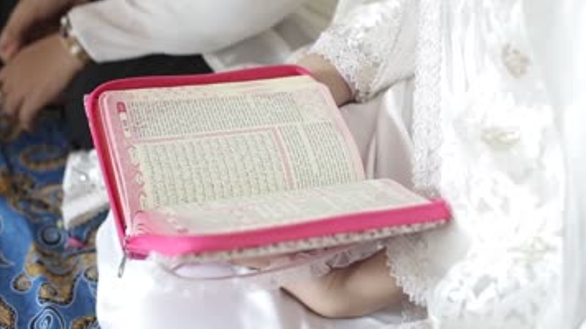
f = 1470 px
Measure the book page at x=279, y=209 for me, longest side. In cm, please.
19.2
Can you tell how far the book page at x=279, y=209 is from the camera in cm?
97.0
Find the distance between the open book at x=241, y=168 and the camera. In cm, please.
103.5
